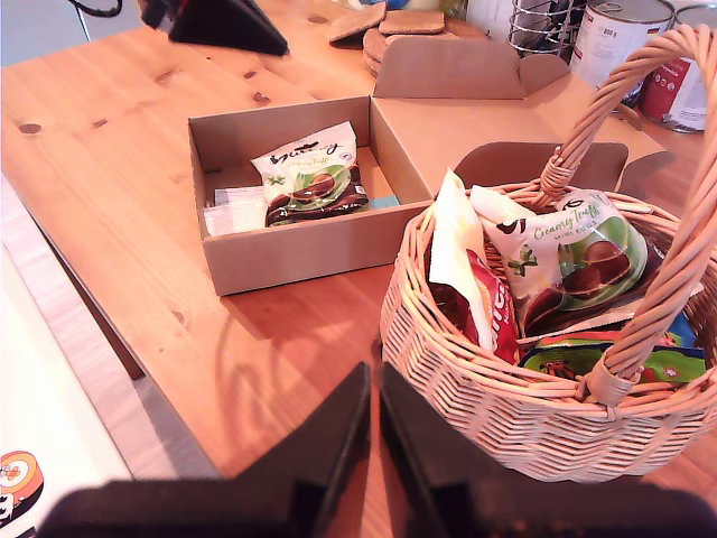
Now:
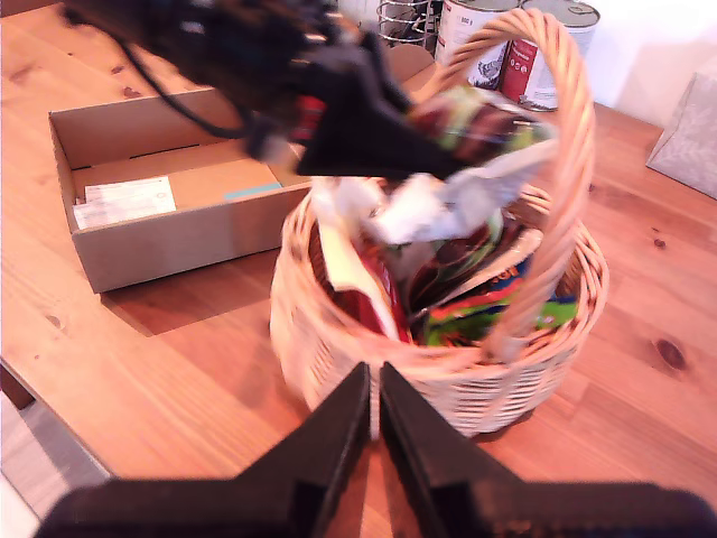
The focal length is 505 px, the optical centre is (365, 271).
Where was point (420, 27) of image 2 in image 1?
[555, 37]
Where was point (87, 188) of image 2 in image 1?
[217, 191]
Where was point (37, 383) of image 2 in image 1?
[159, 376]
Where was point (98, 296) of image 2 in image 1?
[219, 298]
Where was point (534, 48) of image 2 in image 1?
[687, 64]
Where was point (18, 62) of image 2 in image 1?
[162, 65]
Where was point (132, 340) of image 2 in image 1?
[247, 343]
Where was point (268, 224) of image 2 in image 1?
[384, 240]
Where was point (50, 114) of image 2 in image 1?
[190, 120]
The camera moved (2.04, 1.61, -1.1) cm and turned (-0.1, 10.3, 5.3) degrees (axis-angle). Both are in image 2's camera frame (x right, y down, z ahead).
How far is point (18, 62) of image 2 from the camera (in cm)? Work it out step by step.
Same point in image 1: (162, 65)
Lens distortion: small
Corrected for the turn = (162, 65) rotated by (0.1, -10.3, -5.3) degrees = (26, 69)
Shift in x = 26 - 18 = 8 px, too small to triangulate
Depth ~ 71.0 cm
